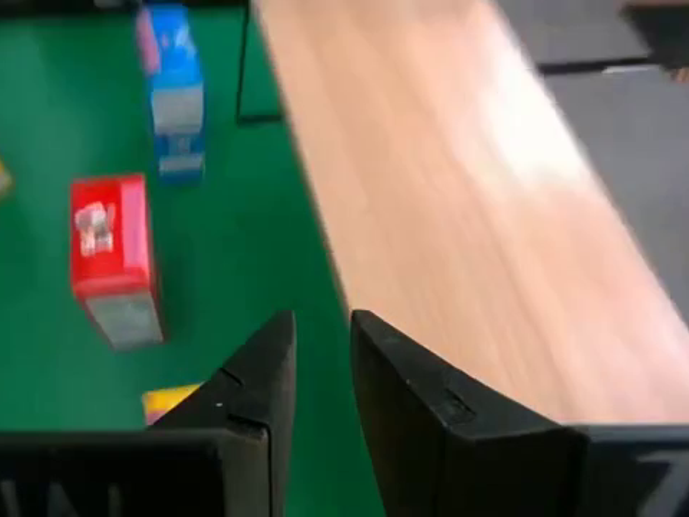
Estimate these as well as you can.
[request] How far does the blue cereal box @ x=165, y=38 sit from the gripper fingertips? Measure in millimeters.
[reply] 301 mm
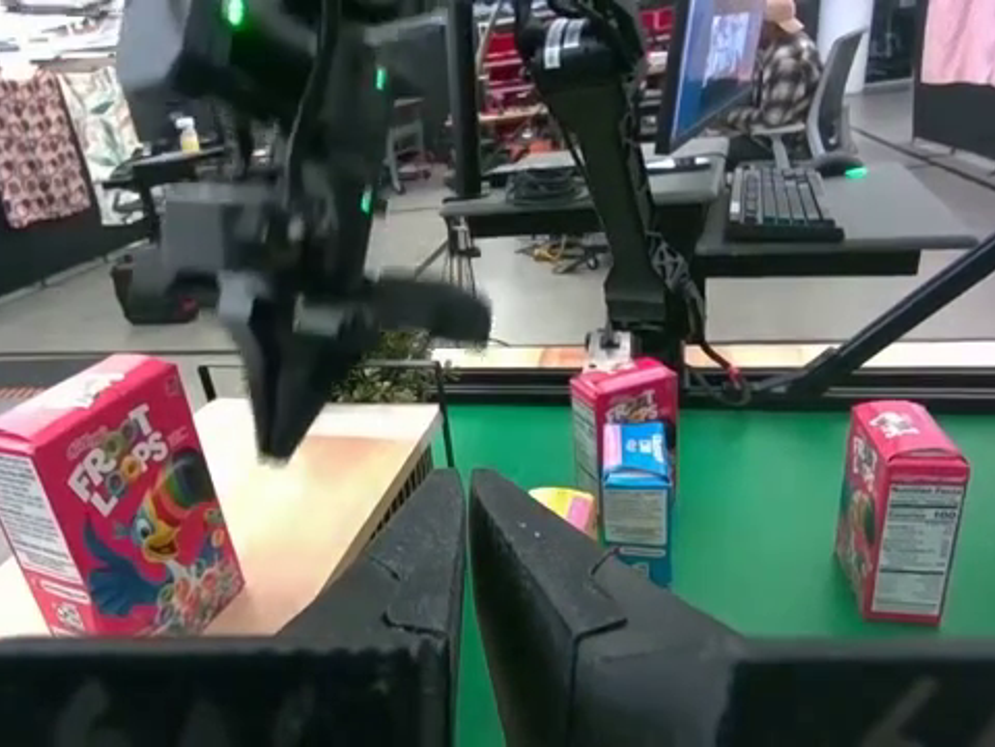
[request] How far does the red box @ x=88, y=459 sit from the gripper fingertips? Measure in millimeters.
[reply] 194 mm
